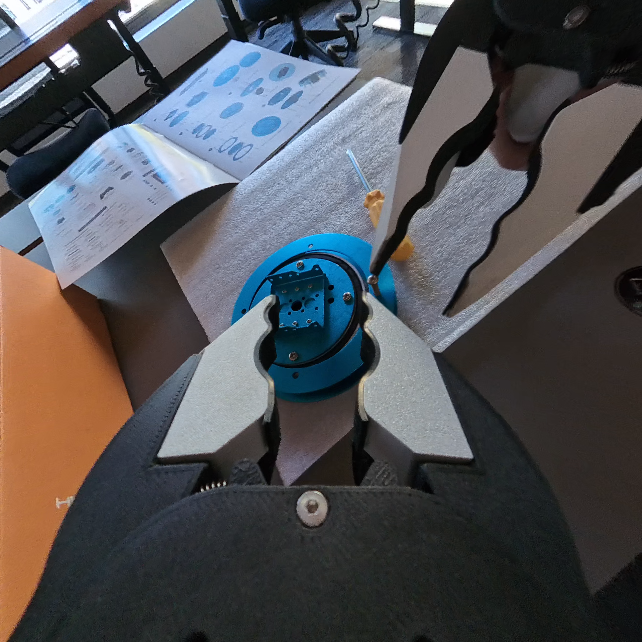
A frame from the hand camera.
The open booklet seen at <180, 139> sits 15.0 in from the camera.
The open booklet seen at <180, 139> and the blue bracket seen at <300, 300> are 14.2 in apart.
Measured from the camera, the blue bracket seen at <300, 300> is 7.3 in away.
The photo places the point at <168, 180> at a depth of 11.8 in.
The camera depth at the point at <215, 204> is 11.8 in.
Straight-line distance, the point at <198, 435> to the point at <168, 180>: 12.9 in.
